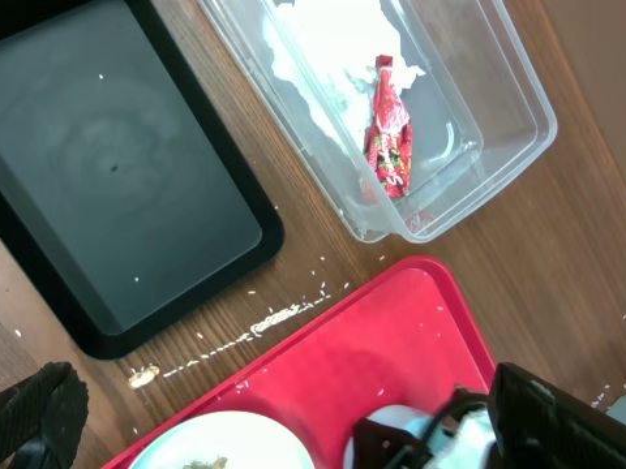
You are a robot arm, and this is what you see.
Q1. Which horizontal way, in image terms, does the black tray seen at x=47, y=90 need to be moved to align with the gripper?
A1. right

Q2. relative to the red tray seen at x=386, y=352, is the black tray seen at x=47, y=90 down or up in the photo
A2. up

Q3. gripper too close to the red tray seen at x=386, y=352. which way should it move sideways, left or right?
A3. left

